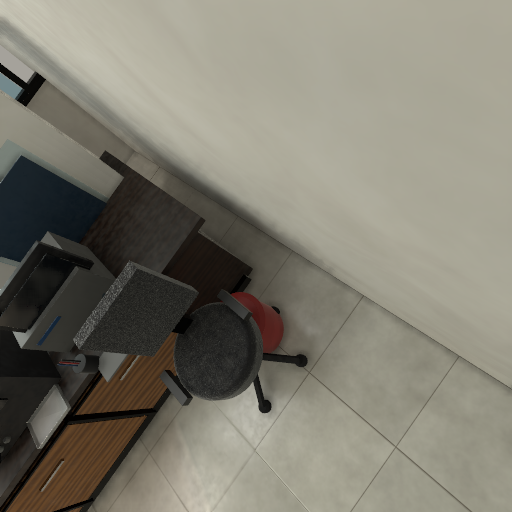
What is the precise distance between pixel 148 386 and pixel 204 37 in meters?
2.219

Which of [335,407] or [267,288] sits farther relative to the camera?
[267,288]

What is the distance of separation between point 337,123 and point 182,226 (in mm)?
1429

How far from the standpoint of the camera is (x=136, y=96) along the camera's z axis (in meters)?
1.165

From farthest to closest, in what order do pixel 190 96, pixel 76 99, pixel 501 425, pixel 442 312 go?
pixel 76 99, pixel 501 425, pixel 442 312, pixel 190 96

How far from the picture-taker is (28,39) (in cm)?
154.7

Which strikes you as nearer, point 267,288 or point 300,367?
point 300,367

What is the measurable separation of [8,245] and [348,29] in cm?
213.7

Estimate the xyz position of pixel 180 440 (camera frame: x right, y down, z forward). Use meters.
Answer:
(-0.531, 1.297, 2.363)

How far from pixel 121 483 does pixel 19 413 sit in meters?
1.128

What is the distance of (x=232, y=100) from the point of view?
64.8cm

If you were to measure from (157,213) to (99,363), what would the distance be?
2.807 ft

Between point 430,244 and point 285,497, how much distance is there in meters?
1.945

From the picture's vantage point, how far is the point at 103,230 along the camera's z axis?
2090mm

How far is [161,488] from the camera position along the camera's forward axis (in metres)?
2.309

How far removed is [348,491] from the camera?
184.1 cm

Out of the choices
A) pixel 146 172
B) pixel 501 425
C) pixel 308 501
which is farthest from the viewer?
pixel 146 172

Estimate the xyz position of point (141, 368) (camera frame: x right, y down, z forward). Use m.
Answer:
(-0.716, 0.704, 2.103)

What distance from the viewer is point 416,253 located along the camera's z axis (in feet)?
2.504

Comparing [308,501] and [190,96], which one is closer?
[190,96]

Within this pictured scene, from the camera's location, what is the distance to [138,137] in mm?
2286

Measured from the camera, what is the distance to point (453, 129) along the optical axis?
1.127 feet

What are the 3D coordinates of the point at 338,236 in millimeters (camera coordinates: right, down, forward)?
(273, -64, 1111)
